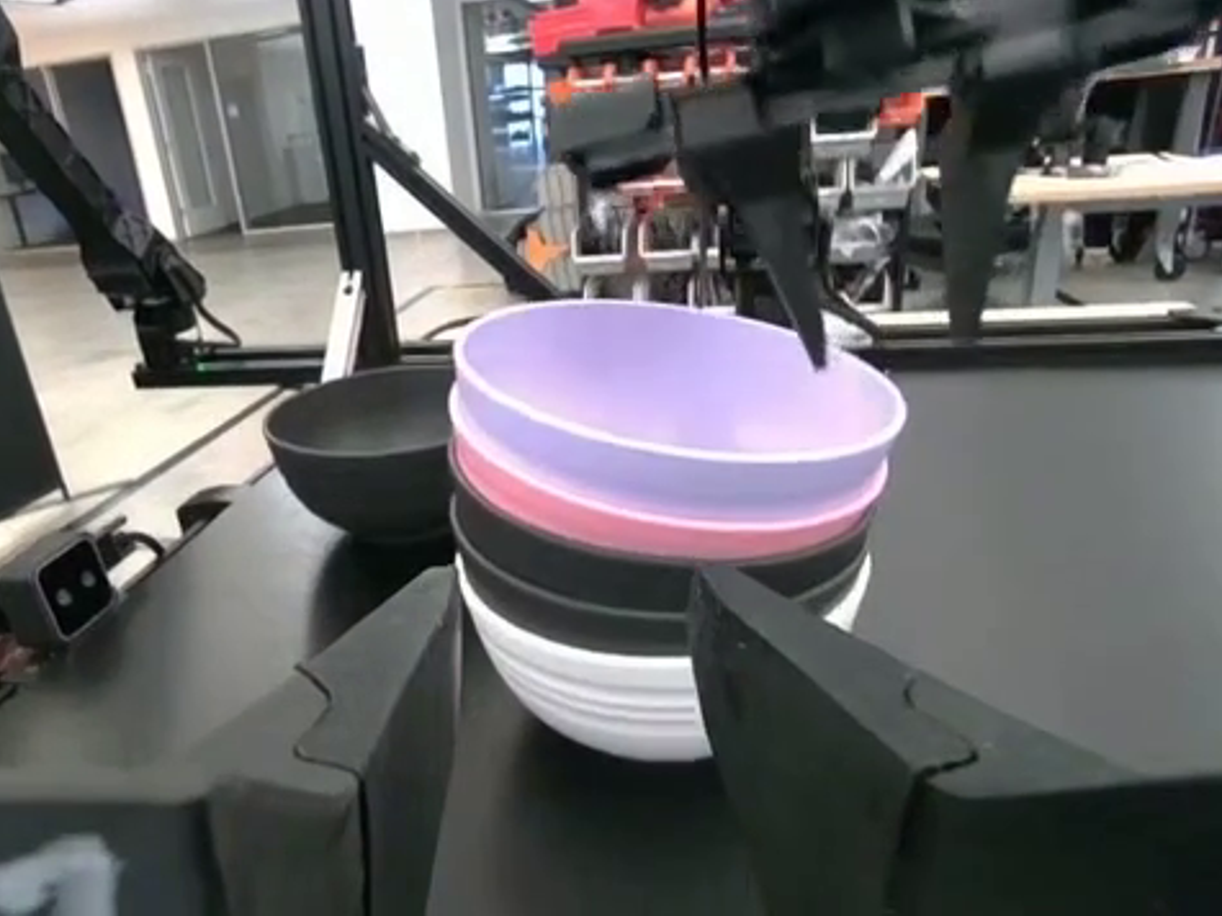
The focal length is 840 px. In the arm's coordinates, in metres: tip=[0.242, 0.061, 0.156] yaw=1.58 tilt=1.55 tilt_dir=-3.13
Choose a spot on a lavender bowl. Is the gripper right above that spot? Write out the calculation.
Lavender bowl: at (667, 400)
Where the gripper would land: below the image
Error right in the image ≈ 0.055 m
Error up in the image ≈ 0.233 m
Image right, in the arm's axes = (cos(yaw), sin(yaw)) = (cos(1.58), sin(1.58)) = (-0.009, 1.000)
Image up, in the arm's axes = (-sin(yaw), cos(yaw)) = (-1.000, -0.009)
Move = error right · image right + error up · image up = 0.055 · (-0.009, 1.000) + 0.233 · (-1.000, -0.009) = (-0.233, 0.053) m
Goal = tip + move = (0.242, 0.061) + (-0.233, 0.053) = (0.009, 0.114) m
Distance to move = √((-0.233)² + 0.053²) = 0.239 m
Lined up (within 0.02 m)? 0.239 ≥ 0.02, so no
